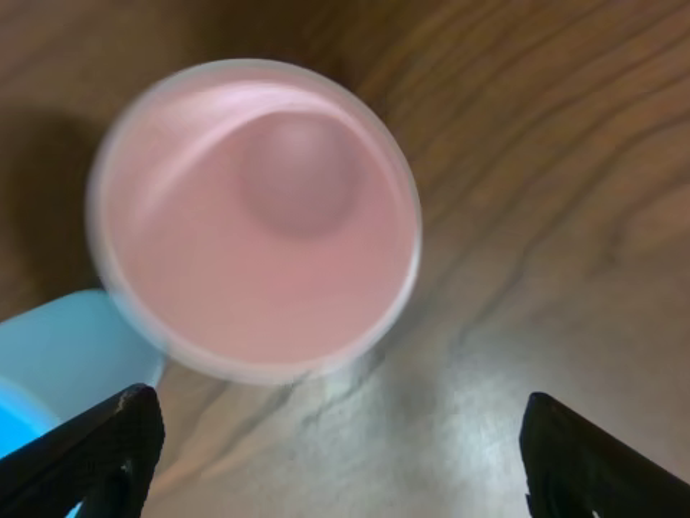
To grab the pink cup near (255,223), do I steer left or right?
left
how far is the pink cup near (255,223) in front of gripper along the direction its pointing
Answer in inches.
Something like 4 in.
